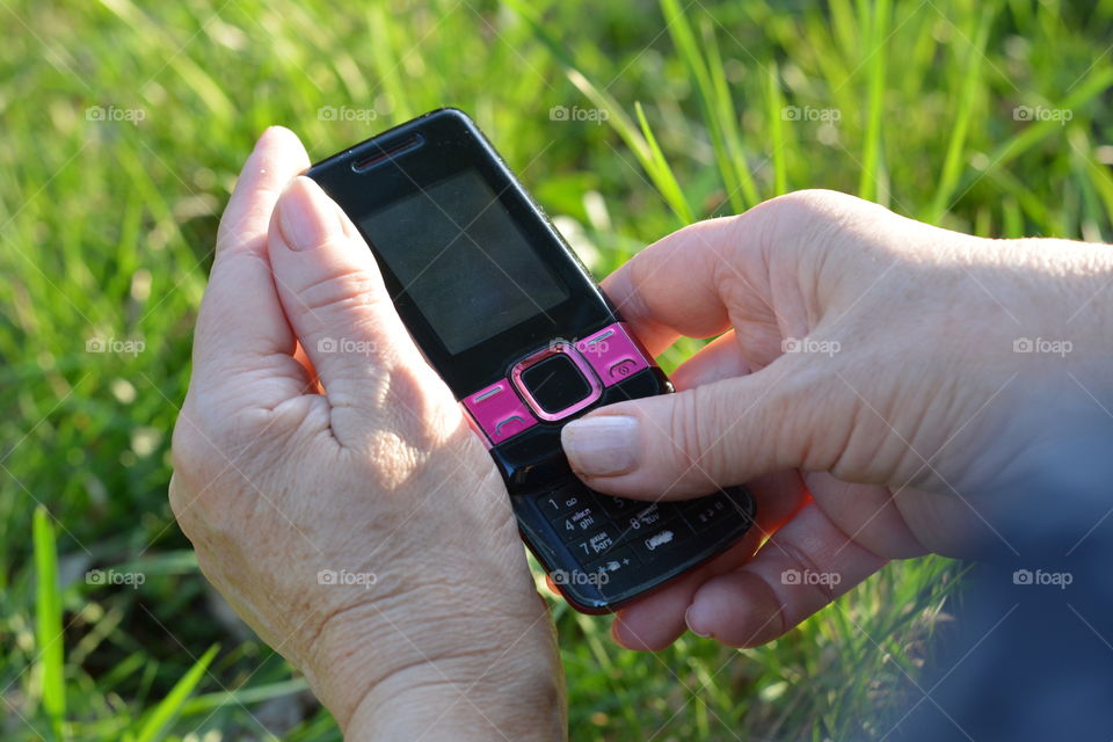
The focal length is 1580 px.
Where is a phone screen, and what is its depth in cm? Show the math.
Location: (464, 261)
Edges: (392, 203), (529, 317)
Span in the image = √((529 - 392)² + (317 - 203)²) = 178 px
True span ≈ 4.6 cm
Distance = focal length · true span / span in the image = 1580 · 4.6 / 178 = 40.8 cm
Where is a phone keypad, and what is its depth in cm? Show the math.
Location: (631, 528)
Edges: (557, 530), (735, 525)
Span in the image = √((735 - 557)² + (530 - 525)²) = 178 px
True span ≈ 4.3 cm
Distance = focal length · true span / span in the image = 1580 · 4.3 / 178 = 38.2 cm
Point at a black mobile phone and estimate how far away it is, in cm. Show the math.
Location: (521, 349)
Edges: (392, 130), (663, 582)
Span in the image = √((663 - 392)² + (582 - 130)²) = 527 px
True span ≈ 13.4 cm
Distance = focal length · true span / span in the image = 1580 · 13.4 / 527 = 40.2 cm
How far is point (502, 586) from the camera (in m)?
0.36
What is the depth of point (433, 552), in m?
0.36
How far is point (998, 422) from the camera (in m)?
0.34
